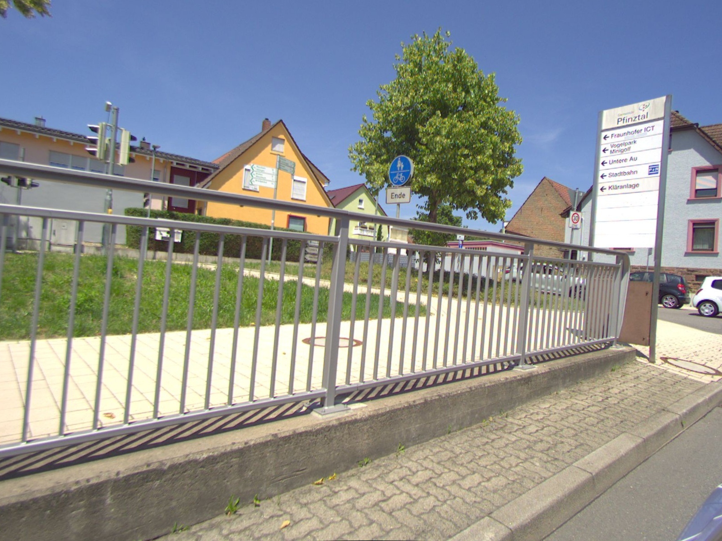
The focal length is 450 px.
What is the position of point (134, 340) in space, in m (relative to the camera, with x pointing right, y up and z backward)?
(-2.50, -0.74, -5.03)

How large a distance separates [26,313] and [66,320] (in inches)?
20.3

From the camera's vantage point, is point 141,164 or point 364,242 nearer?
point 364,242

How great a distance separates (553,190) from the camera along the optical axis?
4047 cm

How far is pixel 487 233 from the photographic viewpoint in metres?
3.99

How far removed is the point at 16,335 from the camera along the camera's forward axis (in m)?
4.89

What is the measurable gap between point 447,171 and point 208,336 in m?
10.7

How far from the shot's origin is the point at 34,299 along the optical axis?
19.6ft

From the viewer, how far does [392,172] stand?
367 inches

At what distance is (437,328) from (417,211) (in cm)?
818

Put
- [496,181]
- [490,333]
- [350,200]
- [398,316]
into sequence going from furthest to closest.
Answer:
[350,200] → [496,181] → [398,316] → [490,333]

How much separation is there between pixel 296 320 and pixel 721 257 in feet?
82.9

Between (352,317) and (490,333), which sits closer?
(490,333)

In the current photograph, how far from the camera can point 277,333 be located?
19.5 ft

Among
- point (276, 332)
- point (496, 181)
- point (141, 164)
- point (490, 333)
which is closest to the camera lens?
point (276, 332)

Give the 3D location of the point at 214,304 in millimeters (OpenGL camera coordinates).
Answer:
(-2260, -502, -6992)

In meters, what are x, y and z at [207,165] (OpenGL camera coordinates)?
(-10.33, 6.83, -30.43)

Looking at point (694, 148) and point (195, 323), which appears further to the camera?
point (694, 148)

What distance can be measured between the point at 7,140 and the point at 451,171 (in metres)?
25.6

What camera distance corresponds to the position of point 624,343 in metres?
6.99

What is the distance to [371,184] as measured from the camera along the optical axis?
14.0m

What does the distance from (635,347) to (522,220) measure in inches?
1498

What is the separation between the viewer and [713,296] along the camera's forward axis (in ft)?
51.0
